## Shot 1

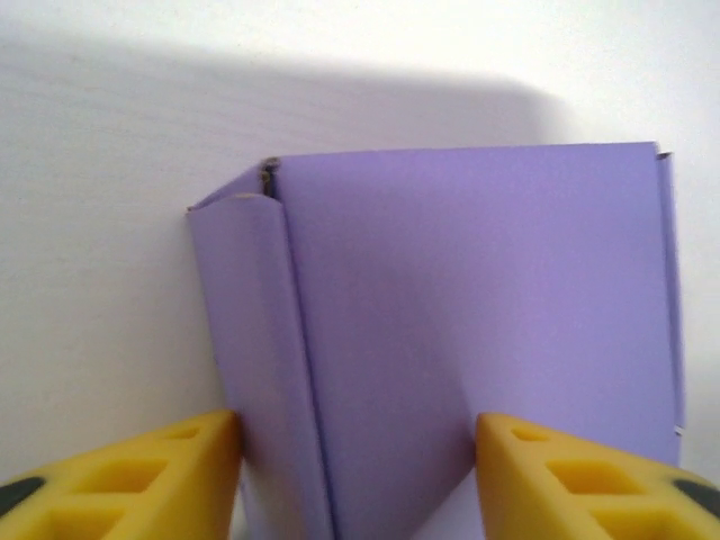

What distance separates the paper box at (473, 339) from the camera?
99 mm
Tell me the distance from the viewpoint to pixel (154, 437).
77 mm
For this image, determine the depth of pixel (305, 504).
75 mm
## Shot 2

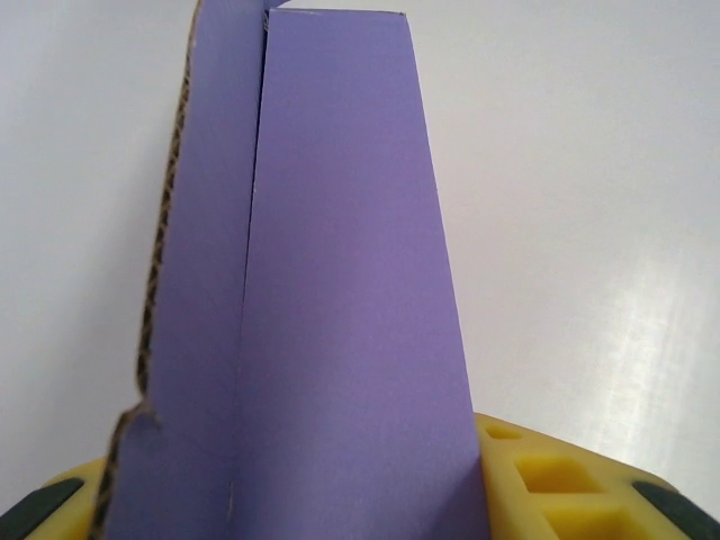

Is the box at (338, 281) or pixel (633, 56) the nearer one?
the box at (338, 281)
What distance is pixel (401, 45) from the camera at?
114 mm
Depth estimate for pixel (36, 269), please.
229 mm
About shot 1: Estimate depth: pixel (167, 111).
97 mm
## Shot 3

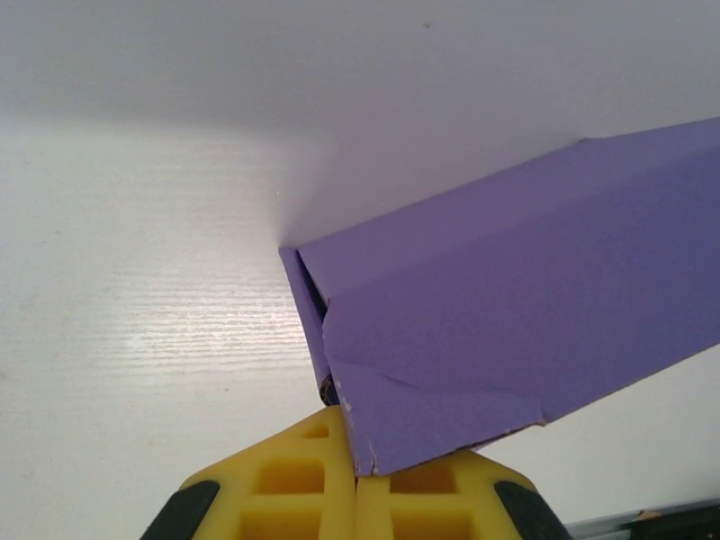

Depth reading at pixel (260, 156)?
173 mm
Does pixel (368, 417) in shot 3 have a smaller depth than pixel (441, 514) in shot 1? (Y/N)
Y
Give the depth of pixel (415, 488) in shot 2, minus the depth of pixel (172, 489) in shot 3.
-145 mm
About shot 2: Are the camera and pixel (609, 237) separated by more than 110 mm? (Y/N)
Y
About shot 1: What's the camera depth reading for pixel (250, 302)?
79 mm
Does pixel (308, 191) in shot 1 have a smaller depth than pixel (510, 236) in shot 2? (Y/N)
Y
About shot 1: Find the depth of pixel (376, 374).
83 mm
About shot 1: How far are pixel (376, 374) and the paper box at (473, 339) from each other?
28 mm
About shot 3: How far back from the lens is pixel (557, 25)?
191 mm
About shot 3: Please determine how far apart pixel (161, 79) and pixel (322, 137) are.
61 mm
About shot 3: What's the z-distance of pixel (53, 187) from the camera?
155 mm
